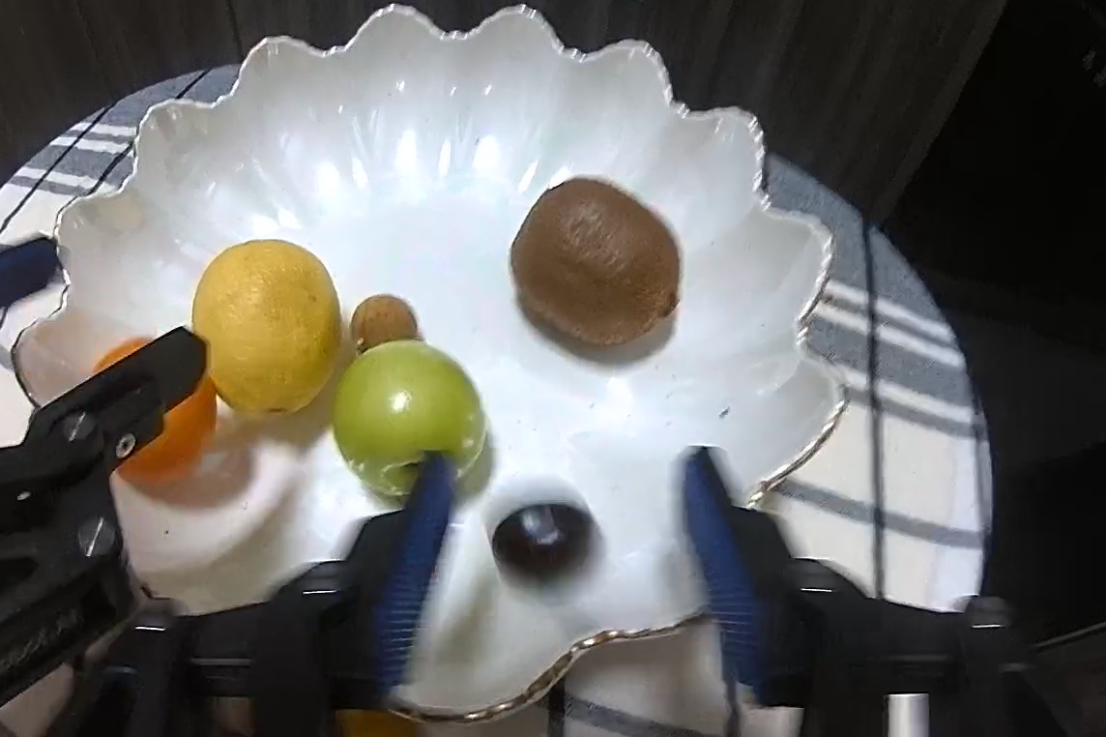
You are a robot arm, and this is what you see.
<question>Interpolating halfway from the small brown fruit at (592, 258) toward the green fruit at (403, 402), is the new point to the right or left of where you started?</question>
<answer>left</answer>
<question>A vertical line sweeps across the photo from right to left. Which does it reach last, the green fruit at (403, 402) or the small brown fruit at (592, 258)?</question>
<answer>the green fruit</answer>
